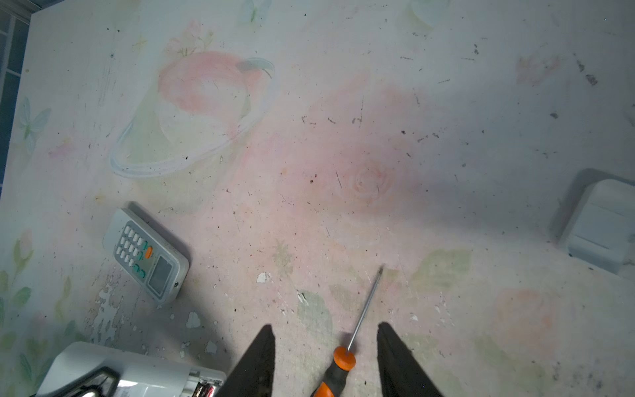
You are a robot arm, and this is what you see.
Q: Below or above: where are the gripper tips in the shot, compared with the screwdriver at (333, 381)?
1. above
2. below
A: 1
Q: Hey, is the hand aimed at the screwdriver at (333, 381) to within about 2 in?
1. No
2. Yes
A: 1
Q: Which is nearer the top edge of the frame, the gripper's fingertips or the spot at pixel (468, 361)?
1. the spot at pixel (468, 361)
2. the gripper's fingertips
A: 2
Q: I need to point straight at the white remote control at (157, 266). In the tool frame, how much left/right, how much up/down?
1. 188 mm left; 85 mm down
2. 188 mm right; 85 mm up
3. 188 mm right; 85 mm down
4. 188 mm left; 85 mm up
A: 1
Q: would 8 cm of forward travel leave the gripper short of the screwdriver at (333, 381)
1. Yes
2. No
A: 2
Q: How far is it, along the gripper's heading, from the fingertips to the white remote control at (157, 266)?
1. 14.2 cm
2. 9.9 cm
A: 1
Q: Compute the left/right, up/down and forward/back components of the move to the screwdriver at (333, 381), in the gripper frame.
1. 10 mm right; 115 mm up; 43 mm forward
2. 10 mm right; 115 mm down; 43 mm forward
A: 2
